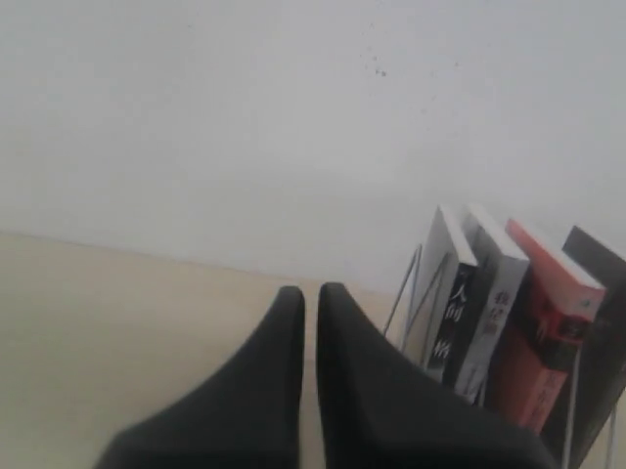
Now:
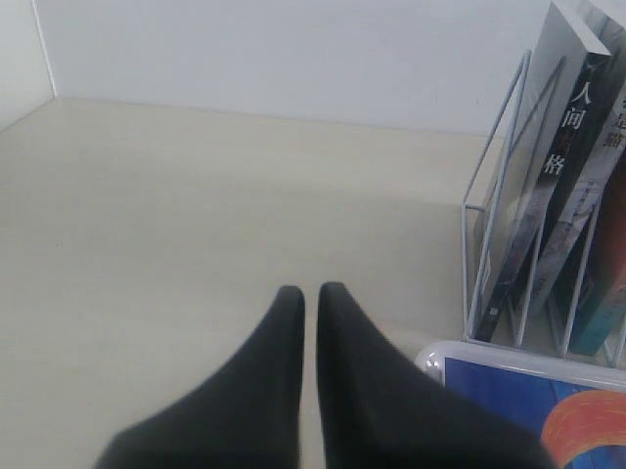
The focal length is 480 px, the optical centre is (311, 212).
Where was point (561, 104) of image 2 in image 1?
[445, 298]
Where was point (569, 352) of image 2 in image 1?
out of view
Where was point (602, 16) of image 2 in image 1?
[476, 222]
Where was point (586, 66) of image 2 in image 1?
[460, 273]
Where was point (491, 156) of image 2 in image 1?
[398, 320]
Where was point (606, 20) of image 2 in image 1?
[479, 228]
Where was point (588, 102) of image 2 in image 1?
[464, 300]
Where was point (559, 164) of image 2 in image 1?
[446, 349]
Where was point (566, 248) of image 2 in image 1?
hidden
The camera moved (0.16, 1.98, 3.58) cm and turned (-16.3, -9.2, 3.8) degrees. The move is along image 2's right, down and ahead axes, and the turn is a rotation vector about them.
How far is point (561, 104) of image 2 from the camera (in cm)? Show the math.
Same point in image 1: (445, 298)
Lens distortion: small
Without the rotation = (445, 298) rotated by (16.3, 9.2, -3.8) degrees = (533, 149)
Shift in y = 149 - 104 = 45 px
Pixels from centre = 149 - 212 = -63 px
Depth = (focal length * move down - pixels from centre * move ahead) / shift = (480 * 1.98 - (-63) * 3.58) / 45 = (950.4 - (-225.54)) / 45 = 1175.94 / 45 = 26.1 cm
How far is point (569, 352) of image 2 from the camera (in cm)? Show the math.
Same point in image 1: out of view, so can't triangulate
Depth: about 35.3 cm
